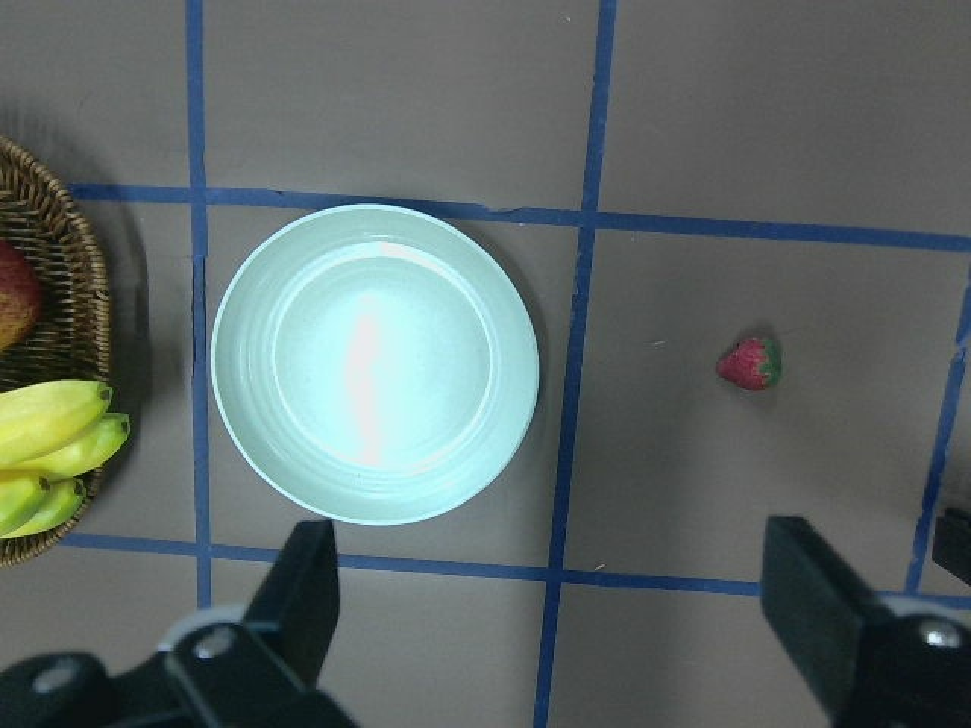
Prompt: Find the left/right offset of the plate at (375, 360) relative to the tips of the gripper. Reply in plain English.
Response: Measured left/right from the fingertips, the plate at (375, 360) sits 9.5cm to the left.

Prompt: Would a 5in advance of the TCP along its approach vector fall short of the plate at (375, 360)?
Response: Yes.

